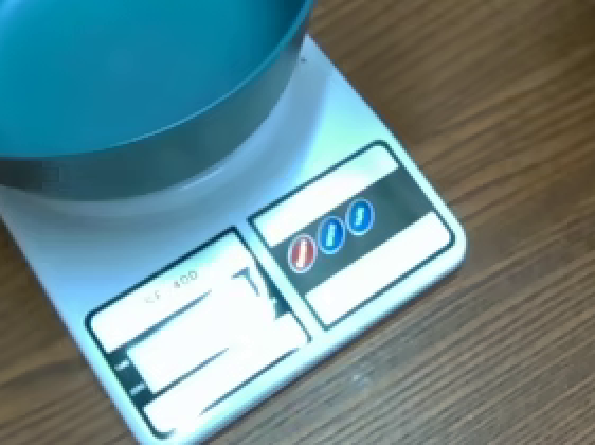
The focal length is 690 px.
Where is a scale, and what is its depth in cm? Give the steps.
Location: (217, 278)
Opposite edges: (68, 327), (386, 128)
Apparent span = sqrt((386 - 68)^2 + (327 - 128)^2) = 375 px
Physical span ≈ 15.0 cm
Distance from the camera = focal length * physical span / apparent span = 690 * 15.0 / 375 = 27.6 cm
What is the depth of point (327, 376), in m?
0.28
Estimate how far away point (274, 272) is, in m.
0.27
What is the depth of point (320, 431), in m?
0.27
